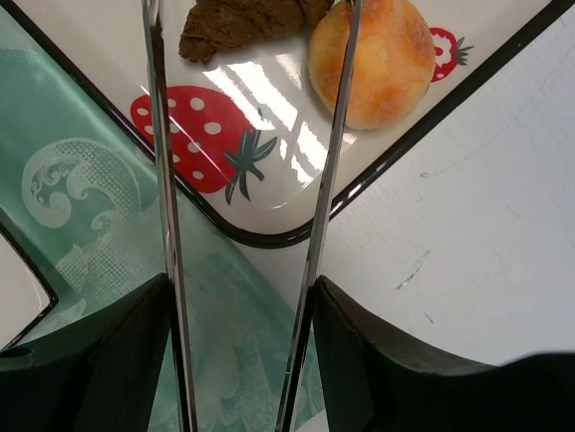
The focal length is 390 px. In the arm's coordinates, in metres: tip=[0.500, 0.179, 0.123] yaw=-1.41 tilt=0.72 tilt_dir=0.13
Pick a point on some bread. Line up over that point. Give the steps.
Bread: at (394, 62)
Going straight down, the gripper lands at: (245, 243)
Gap right in the image ~ 0.073 m
Gap up in the image ~ 0.096 m
Image right, in the arm's axes = (cos(yaw), sin(yaw)) = (cos(-1.41), sin(-1.41)) = (0.160, -0.987)
Image up, in the arm's axes = (-sin(yaw), cos(yaw)) = (0.987, 0.160)
Move = gap right * image right + gap up * image up = 0.073 * (0.160, -0.987) + 0.096 * (0.987, 0.160) = (0.106, -0.057) m
Target = tip + move = (0.500, 0.179) + (0.106, -0.057) = (0.606, 0.122) m
Distance to move = sqrt(0.106**2 + (-0.057)**2) = 0.120 m
Lined up already (within 0.02 m)? 0.120 >= 0.02, so no
